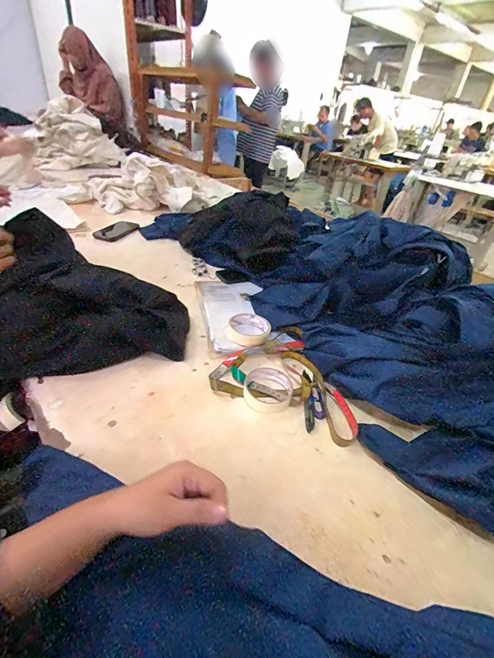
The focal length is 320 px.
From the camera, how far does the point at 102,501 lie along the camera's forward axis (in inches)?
11.68

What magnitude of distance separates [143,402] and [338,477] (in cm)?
31.7

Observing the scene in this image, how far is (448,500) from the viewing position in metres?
0.410

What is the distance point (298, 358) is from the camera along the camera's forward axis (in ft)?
2.063

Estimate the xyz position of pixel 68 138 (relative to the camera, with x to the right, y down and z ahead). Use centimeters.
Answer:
(-95.1, -101.3, 170.1)

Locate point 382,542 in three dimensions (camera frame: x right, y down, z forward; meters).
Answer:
(0.163, 0.256, 0.383)

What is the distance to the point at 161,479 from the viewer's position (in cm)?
30.1

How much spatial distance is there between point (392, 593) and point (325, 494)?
0.116 metres

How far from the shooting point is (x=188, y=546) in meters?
0.325

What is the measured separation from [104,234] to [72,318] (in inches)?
19.44

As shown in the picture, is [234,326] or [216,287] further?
[216,287]

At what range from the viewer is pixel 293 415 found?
1.712ft

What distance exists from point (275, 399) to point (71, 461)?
1.022 feet

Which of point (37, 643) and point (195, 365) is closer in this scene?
point (37, 643)

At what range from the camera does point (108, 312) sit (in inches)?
27.33

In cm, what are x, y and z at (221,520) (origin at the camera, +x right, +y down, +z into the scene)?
(-2.3, 17.0, 28.3)

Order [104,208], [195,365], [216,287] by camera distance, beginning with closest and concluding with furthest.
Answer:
[195,365] < [216,287] < [104,208]

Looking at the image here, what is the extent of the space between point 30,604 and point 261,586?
20.6 centimetres

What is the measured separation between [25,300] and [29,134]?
1.632 metres

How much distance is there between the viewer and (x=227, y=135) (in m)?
2.452

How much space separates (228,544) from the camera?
0.331 m

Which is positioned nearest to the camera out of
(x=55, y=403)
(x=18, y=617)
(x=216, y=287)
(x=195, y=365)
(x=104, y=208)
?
(x=18, y=617)

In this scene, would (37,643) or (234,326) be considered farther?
(234,326)
